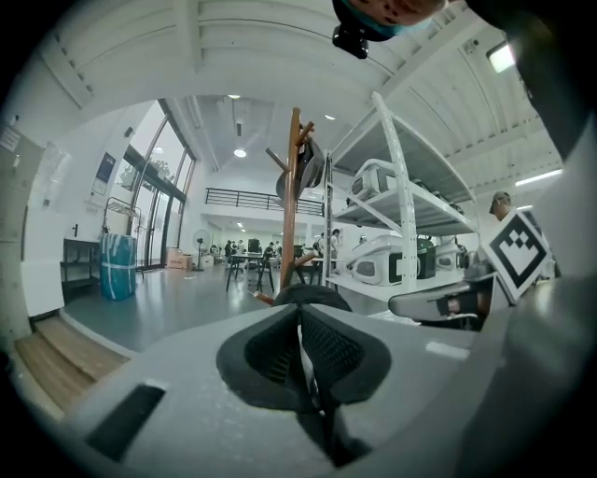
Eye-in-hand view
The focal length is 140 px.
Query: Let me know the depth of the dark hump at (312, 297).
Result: 0.32 meters
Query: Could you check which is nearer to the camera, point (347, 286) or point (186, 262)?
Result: point (347, 286)
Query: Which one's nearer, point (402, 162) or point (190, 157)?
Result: point (402, 162)
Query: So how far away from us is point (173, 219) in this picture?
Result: 3.94 meters
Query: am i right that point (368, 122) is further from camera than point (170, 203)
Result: no
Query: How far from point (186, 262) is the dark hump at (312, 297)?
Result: 5.03 meters
